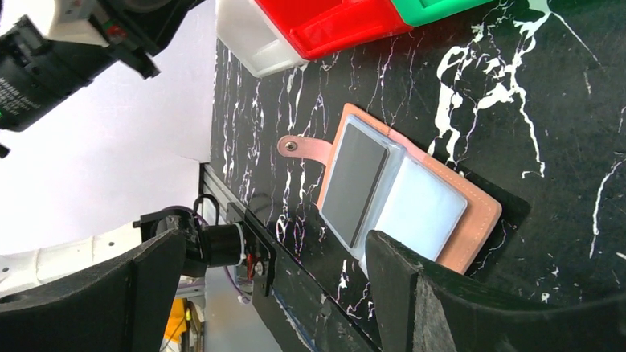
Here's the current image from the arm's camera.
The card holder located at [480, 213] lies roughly 4 inches from the fingertips.
